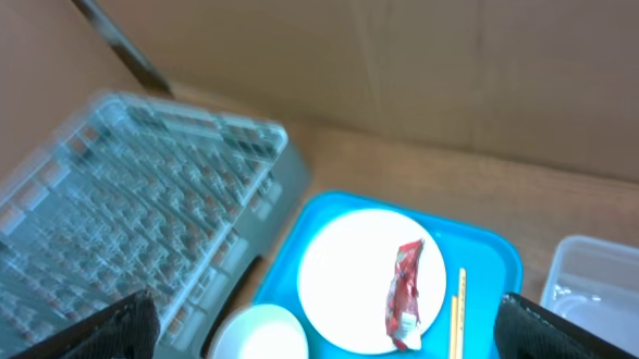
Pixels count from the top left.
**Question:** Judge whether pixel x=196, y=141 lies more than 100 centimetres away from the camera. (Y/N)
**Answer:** N

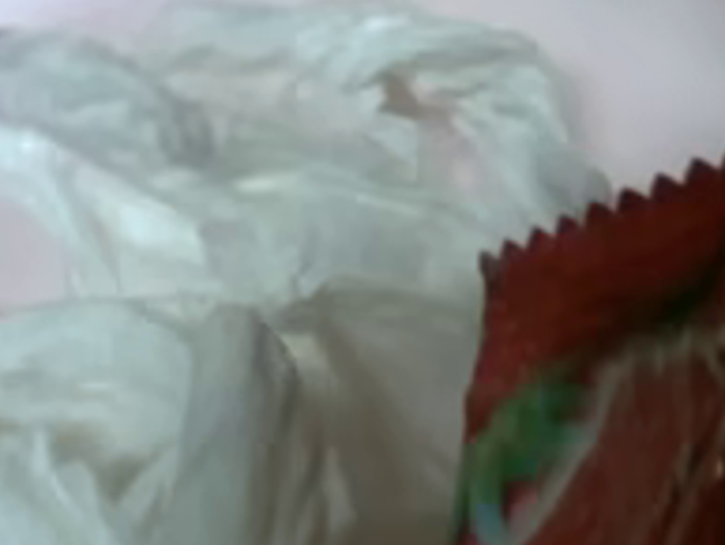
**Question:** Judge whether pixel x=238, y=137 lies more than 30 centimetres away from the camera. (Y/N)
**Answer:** N

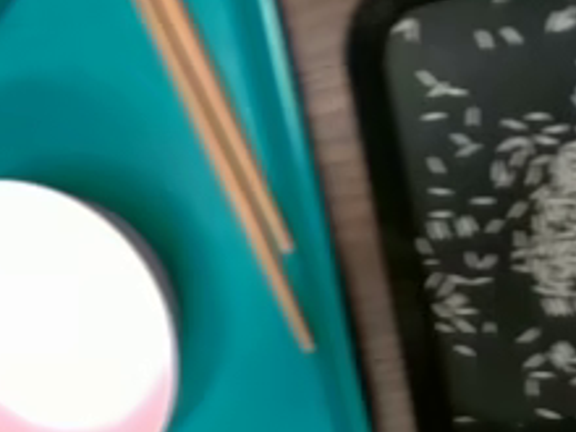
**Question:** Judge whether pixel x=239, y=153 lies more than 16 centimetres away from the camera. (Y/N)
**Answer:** Y

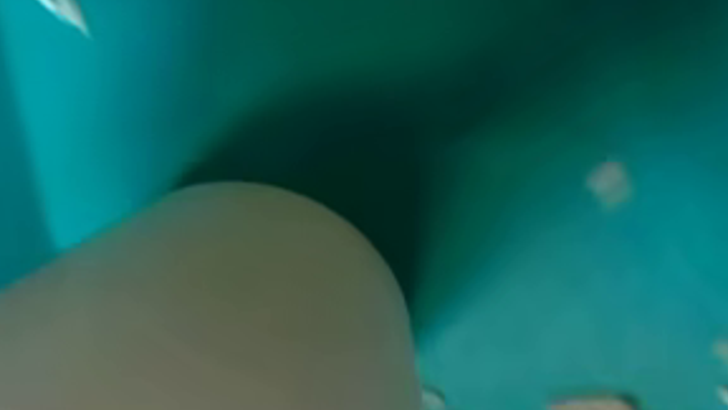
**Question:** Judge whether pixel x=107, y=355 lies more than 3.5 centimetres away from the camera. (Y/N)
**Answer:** Y

